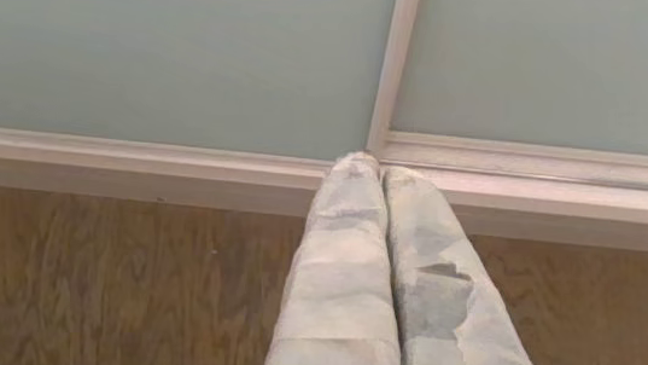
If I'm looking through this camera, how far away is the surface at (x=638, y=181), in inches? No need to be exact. 29 inches.
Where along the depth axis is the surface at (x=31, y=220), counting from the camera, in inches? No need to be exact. 31 inches.
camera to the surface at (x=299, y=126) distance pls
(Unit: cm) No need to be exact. 70 centimetres.
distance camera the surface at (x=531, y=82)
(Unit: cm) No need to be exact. 63 centimetres.
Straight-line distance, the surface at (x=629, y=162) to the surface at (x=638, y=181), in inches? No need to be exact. 1 inch.
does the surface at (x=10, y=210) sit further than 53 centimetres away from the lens Yes.
